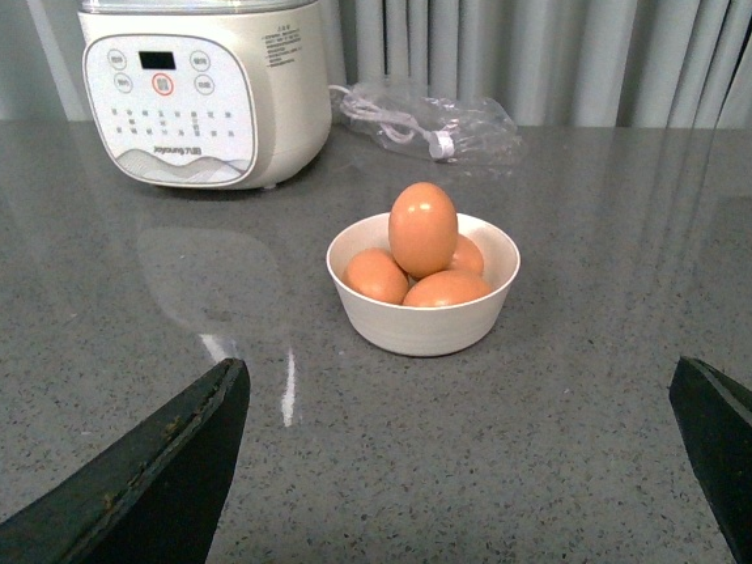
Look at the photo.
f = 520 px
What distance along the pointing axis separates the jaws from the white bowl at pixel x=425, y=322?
151 millimetres

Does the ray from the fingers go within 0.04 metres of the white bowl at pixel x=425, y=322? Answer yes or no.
no

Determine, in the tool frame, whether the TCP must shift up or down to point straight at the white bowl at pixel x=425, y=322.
down

